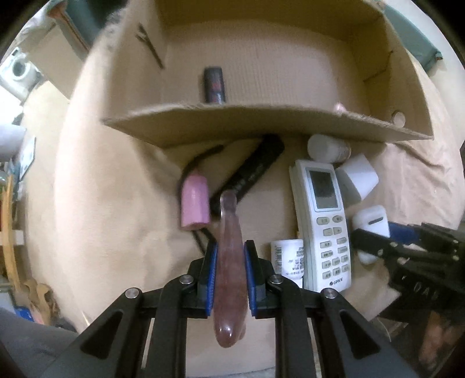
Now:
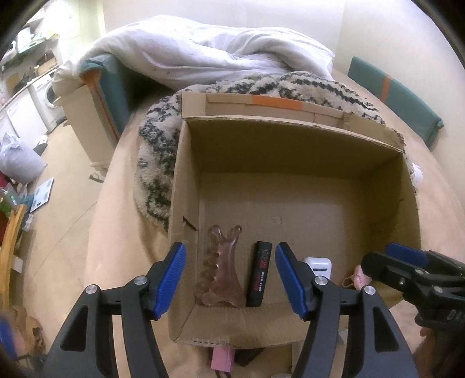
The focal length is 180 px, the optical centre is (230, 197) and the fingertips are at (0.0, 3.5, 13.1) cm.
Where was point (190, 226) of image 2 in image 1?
[154, 54]
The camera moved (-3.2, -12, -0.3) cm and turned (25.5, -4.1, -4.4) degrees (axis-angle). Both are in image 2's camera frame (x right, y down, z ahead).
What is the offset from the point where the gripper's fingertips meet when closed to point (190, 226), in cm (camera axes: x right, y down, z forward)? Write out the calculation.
In image 1: (154, 54)
Lens distortion: too large to triangulate
Depth by eye ≈ 17.5 cm
Right of the camera = (x - centre x) × depth / focal length = (190 - 230) × 17.5 / 180 = -3.9 cm
Down from the camera = (y - centre y) × depth / focal length = (226 - 197) × 17.5 / 180 = 2.8 cm
Offset = (right, down, depth) - fingertips = (-3.9, 2.8, 17.5) - (0.0, 3.5, 13.1) = (-3.9, -0.7, 4.4) cm
Would closing now pinch that exact spot? no
